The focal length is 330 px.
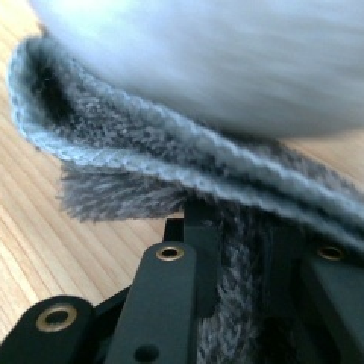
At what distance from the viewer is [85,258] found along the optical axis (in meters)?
0.152

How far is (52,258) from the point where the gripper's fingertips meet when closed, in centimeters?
8.9

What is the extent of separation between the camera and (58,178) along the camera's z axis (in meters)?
0.172

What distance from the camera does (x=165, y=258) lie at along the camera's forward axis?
70 millimetres

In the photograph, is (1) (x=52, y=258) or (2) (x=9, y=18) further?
(2) (x=9, y=18)

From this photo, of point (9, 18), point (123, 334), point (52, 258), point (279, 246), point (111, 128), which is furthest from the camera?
point (9, 18)

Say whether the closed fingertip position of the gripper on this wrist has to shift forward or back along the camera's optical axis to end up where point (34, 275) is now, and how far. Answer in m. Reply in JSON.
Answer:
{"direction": "forward", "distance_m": 0.036}

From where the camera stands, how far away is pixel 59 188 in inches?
6.67

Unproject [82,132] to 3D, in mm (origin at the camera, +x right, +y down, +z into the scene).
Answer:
(-29, -15, 100)

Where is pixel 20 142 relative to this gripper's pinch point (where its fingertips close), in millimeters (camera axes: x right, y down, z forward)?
(-103, -28, 72)

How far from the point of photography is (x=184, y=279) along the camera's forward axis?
0.063 m

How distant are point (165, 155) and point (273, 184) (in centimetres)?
3.0

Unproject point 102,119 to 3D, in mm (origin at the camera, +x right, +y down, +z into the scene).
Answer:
(-22, -18, 95)

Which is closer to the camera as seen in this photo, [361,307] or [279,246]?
[361,307]

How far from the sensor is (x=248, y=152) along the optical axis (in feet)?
0.258

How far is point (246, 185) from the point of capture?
3.16 inches

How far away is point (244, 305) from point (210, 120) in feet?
0.158

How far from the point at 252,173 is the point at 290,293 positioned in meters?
0.030

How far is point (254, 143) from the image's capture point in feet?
0.278

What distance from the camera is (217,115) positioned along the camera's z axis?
8.0 centimetres

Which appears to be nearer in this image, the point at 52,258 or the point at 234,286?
the point at 234,286

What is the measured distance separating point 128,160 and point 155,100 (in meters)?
0.018

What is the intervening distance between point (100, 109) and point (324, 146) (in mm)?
139

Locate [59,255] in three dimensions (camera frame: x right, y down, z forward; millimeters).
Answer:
(-55, 33, 152)

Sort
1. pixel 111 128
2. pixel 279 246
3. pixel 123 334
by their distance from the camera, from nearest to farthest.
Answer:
pixel 123 334, pixel 279 246, pixel 111 128

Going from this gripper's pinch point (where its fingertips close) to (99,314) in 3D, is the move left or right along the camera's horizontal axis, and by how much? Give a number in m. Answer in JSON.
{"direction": "left", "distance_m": 0.032}
